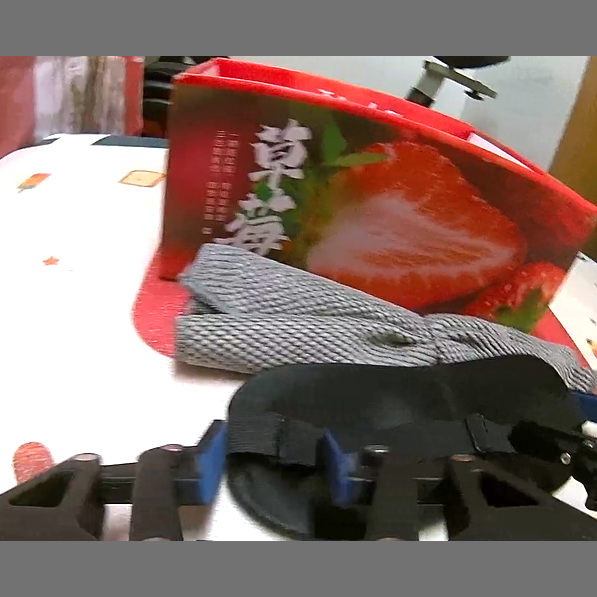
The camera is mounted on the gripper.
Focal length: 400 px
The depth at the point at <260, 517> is 13 cm.
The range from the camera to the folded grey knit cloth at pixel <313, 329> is 19 cm.
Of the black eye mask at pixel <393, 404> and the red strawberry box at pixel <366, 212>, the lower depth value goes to the black eye mask.
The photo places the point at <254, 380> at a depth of 17 cm.
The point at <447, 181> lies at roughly 21 cm from the camera.
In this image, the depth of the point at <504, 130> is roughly 88 cm.
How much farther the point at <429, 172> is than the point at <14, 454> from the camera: 9 cm.
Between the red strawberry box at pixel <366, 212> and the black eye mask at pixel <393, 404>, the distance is 11 cm.
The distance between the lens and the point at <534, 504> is 6 cm.
